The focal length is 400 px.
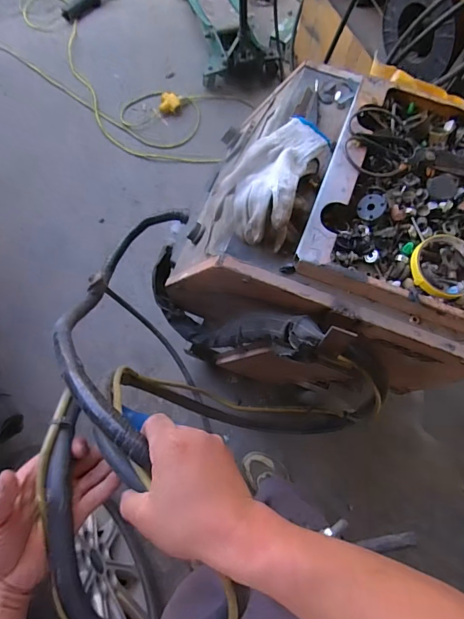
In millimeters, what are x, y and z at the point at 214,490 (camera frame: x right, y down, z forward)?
(-13, 139, 308)

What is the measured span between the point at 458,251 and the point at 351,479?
35.80 inches

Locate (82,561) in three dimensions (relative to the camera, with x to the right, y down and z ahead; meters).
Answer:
(-0.319, 0.540, 0.864)

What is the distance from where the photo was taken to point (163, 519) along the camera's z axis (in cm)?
30.3

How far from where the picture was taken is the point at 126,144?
5.326 feet

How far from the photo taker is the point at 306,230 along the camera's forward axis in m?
0.507

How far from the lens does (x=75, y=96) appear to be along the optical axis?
1715 mm

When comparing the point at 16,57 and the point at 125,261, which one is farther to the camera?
the point at 16,57

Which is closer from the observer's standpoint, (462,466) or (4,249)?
(462,466)

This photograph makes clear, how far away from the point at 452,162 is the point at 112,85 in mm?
1609

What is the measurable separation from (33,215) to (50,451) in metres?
1.358

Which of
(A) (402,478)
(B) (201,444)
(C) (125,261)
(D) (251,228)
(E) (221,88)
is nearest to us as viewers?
(B) (201,444)

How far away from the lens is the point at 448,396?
4.173ft

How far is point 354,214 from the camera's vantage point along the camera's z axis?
0.532m

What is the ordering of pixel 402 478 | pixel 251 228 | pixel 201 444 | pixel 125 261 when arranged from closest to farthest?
1. pixel 201 444
2. pixel 251 228
3. pixel 402 478
4. pixel 125 261

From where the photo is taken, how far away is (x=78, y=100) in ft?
5.620

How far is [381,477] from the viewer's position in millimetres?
1211

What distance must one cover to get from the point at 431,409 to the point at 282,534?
1152 mm

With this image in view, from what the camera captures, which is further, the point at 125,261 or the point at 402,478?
the point at 125,261

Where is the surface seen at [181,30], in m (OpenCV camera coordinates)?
(-0.214, -1.194, 1.734)

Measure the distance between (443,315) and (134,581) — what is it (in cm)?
100.7

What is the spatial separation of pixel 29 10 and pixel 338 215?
211.5 cm

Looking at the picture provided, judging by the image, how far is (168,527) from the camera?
0.983 feet
